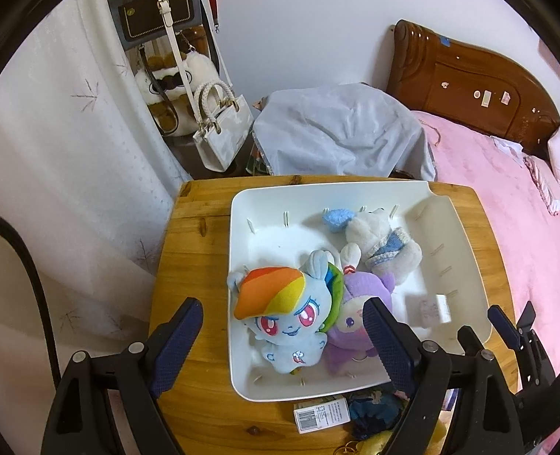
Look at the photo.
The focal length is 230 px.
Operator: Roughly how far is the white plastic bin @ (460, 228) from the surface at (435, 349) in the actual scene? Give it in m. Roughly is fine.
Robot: approx 0.24 m
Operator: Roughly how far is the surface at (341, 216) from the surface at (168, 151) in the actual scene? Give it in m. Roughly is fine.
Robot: approx 0.50 m
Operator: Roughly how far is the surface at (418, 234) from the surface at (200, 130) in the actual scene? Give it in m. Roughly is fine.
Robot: approx 0.54 m
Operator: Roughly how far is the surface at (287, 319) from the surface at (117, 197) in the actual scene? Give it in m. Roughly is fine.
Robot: approx 0.38 m
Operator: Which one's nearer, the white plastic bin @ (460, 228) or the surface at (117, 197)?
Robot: The white plastic bin @ (460, 228) is closest.
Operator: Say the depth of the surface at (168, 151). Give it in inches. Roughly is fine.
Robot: 21 in, roughly.
